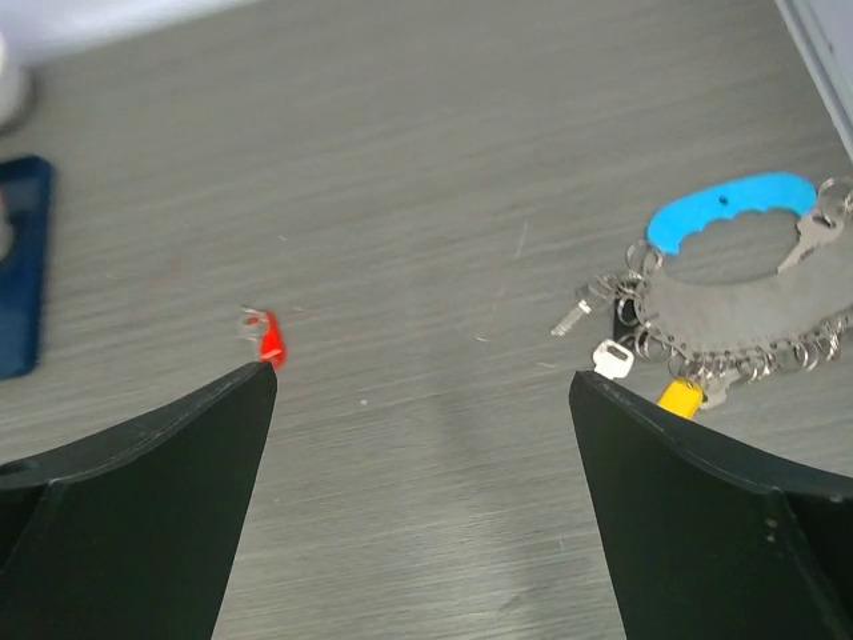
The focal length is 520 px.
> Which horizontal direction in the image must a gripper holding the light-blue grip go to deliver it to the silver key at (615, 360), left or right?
left
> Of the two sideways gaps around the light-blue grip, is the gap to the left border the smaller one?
no
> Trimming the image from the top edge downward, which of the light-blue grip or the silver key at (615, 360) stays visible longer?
the silver key
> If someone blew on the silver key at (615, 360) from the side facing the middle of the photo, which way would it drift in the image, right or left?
right
